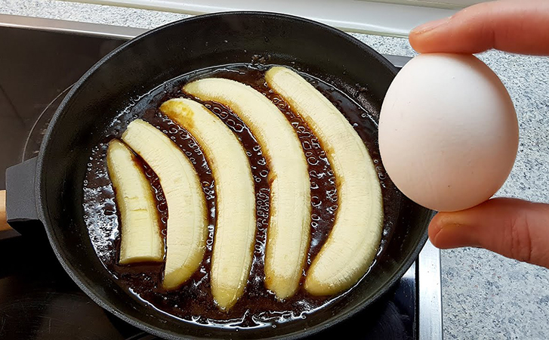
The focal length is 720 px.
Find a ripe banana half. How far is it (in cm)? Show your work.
Position in the image: (349, 184)
Edges: (292, 71), (358, 279)
Apparent span = √((358 − 292)² + (279 − 71)²) = 218 px
True span ≈ 15.0 cm
Distance = focal length × true span / apparent span = 720 × 15.0 / 218 = 49.5 cm
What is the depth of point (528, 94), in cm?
59.4
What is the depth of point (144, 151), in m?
0.528
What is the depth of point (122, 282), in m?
0.478
